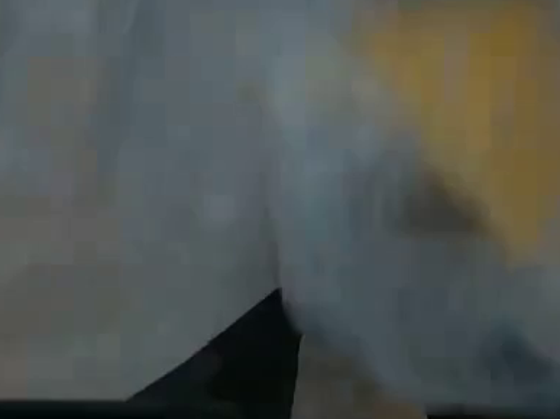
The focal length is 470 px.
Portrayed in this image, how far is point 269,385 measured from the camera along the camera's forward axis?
2.75 inches

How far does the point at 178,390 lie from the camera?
0.195 ft

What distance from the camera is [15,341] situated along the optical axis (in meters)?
0.142

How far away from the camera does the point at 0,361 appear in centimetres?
14.0

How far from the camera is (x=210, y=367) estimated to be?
66mm
